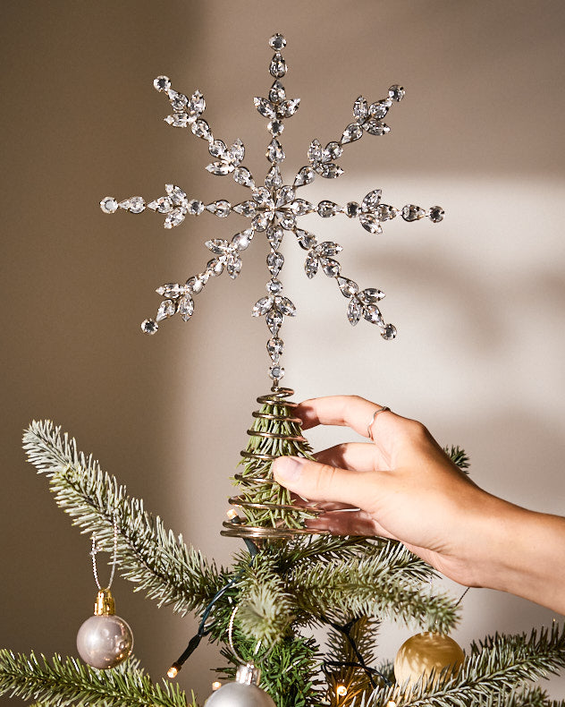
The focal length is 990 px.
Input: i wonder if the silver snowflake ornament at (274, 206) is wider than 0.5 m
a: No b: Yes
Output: a
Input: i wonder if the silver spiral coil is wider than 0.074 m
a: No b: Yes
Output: a
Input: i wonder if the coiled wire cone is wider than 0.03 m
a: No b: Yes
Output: b
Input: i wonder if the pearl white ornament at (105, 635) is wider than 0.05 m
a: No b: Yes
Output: a
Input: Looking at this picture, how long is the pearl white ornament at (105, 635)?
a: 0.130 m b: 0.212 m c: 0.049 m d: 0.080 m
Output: c
